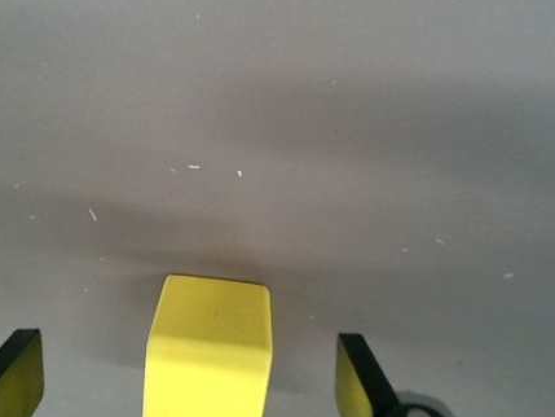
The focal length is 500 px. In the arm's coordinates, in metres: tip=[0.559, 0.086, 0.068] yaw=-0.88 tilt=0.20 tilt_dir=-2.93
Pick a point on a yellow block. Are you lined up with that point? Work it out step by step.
Yellow block: pixel (211, 336)
Where the gripper would land: (216, 246)
Error right in the image: about 0.002 m
Error up in the image: about -0.018 m
Image right, in the arm's axes = (cos(yaw), sin(yaw)) = (cos(-0.88), sin(-0.88)) = (0.637, -0.771)
Image up, in the arm's axes = (-sin(yaw), cos(yaw)) = (0.771, 0.637)
Move = error right * image right + error up * image up = 0.002 * (0.637, -0.771) + (-0.018) * (0.771, 0.637) = (-0.013, -0.013) m
New position = tip + move = (0.559, 0.086) + (-0.013, -0.013) = (0.546, 0.073) m
Length of the move = sqrt((-0.013)^2 + (-0.013)^2) = 0.018 m
Lined up (within 0.02 m)? 0.018 < 0.02, so yes
